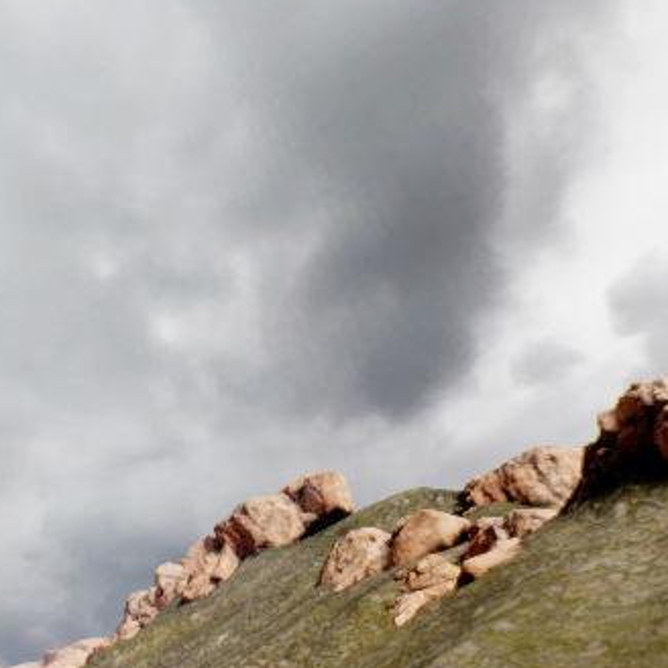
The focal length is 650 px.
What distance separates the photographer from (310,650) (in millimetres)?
49119

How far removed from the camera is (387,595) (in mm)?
54320

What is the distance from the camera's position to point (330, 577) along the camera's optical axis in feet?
253

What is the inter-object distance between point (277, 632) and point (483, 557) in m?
35.3

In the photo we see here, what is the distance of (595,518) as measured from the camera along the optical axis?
32446mm

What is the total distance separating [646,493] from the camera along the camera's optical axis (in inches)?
1248

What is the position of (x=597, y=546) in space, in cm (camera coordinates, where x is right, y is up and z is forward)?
(1091, -920, 2749)

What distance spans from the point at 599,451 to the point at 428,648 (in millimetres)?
16552

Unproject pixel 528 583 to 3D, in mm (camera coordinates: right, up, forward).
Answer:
(7510, -10016, 25308)

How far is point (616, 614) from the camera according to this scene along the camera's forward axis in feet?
62.1

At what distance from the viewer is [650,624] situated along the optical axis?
17.5m

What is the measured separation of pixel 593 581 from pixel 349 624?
33436 mm

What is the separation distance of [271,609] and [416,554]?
21423mm

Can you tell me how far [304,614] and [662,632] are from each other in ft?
177

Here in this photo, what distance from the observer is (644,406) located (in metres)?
34.2

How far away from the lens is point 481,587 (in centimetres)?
3000

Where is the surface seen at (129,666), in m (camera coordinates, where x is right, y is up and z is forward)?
(-25.12, -41.15, 73.49)

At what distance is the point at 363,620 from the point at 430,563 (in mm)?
8463
